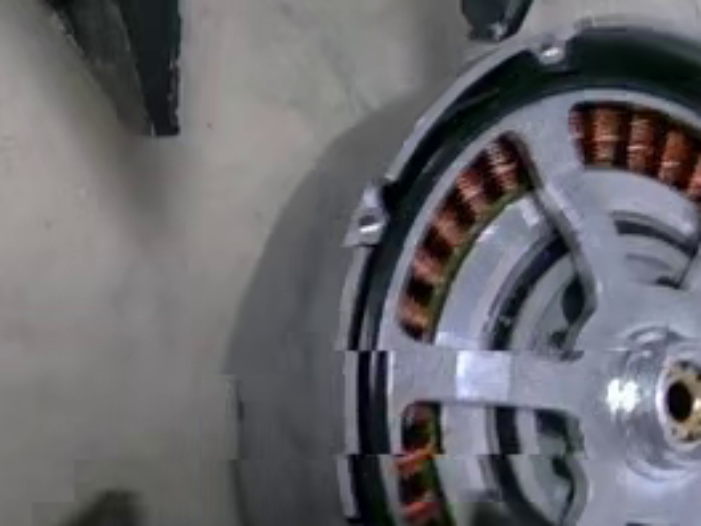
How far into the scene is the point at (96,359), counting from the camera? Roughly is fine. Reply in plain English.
The depth of the point at (96,359) is 120 mm.
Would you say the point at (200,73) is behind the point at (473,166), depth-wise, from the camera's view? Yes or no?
yes
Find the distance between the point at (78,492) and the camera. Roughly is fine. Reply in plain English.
The point at (78,492) appears at a camera distance of 115 mm.
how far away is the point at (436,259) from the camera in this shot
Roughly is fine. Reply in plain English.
The point at (436,259) has a depth from the camera of 110 mm.
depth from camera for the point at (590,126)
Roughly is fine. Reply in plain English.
The z-distance from the camera to the point at (590,126) is 122 mm.
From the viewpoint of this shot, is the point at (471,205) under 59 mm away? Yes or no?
no
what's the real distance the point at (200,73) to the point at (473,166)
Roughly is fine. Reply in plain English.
distance from the point at (200,73) to the point at (473,166) is roughly 40 mm
